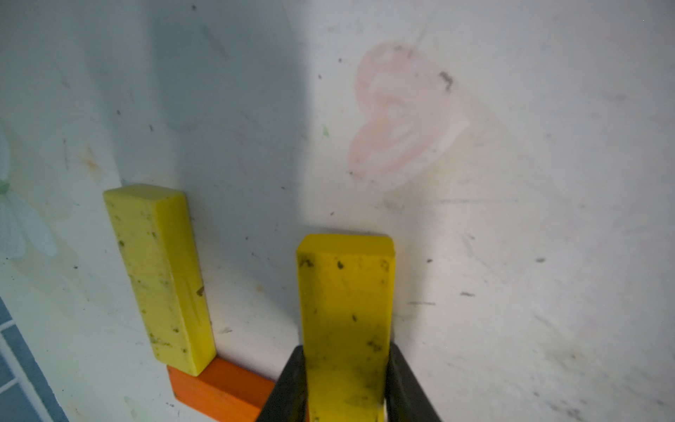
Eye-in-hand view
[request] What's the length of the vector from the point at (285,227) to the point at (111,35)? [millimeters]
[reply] 90 millimeters
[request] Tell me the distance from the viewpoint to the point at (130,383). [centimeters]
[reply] 19.1 centimeters
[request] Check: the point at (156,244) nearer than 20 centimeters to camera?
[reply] yes
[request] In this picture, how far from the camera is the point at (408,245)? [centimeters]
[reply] 7.8 centimeters
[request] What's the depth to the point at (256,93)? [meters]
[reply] 0.077 meters
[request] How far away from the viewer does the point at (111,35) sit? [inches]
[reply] 3.4 inches
